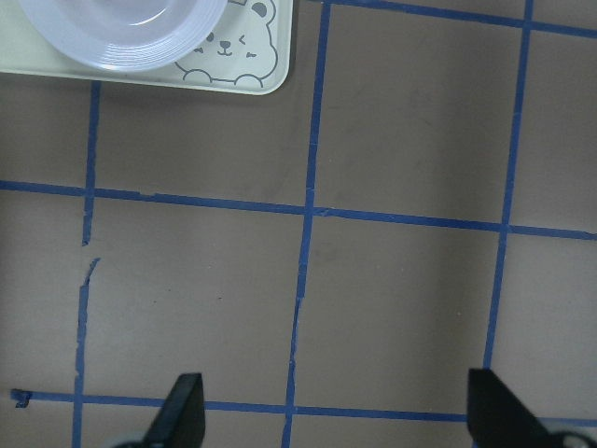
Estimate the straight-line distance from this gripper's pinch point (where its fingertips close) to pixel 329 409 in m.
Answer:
0.400

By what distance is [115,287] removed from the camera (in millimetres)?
487

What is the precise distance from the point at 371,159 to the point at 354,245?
10.3 cm

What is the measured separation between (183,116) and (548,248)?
45.9cm

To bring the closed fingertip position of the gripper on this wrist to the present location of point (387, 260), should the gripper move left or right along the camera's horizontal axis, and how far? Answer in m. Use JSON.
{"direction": "right", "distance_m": 0.091}

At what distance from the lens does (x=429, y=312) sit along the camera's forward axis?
523mm

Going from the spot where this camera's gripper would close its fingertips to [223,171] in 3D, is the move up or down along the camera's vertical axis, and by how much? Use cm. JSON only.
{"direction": "up", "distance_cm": 11.7}

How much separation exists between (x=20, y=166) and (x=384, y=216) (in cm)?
40.7

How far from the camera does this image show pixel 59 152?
47.0 centimetres

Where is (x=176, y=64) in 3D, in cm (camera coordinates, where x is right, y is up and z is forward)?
(-13.5, 17.4, 47.5)

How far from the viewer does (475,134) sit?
1.671 feet

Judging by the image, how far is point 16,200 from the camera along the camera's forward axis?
0.470 metres

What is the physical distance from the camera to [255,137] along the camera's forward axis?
19.25 inches

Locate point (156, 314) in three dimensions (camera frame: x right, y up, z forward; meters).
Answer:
(-0.164, -0.103, 0.495)

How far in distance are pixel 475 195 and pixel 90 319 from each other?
0.467 meters

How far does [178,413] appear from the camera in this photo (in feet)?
0.391

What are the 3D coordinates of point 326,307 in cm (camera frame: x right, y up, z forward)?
(3.1, -9.9, 51.3)

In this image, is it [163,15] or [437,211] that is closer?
[163,15]

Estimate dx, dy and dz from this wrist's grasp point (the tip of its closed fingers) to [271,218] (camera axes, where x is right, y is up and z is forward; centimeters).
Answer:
(-4.5, 6.4, 33.8)

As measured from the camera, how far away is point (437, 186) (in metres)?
0.511

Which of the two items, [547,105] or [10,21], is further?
[547,105]

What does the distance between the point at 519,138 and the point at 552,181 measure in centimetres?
6.7

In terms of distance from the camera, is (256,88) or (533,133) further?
(533,133)

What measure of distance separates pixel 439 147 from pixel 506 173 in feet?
0.289

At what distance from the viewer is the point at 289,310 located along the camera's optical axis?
50.9 centimetres
